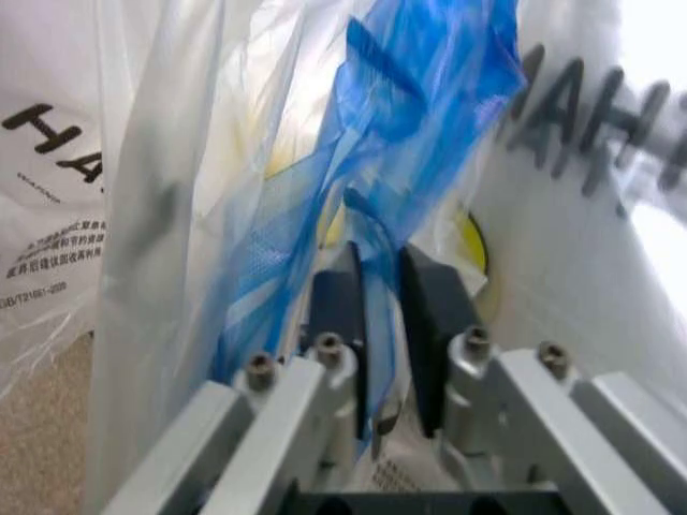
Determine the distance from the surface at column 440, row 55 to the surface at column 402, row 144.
They're about 26 millimetres apart.
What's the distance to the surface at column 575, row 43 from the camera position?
It's roughly 168 millimetres from the lens.
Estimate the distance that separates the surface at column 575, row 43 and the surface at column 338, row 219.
Best guess: 139 millimetres.
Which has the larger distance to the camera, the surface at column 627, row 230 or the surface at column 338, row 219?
I'd go with the surface at column 627, row 230.
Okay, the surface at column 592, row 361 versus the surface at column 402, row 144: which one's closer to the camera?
The surface at column 402, row 144 is nearer the lens.
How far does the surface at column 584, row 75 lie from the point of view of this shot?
Somewhere near 167 millimetres.
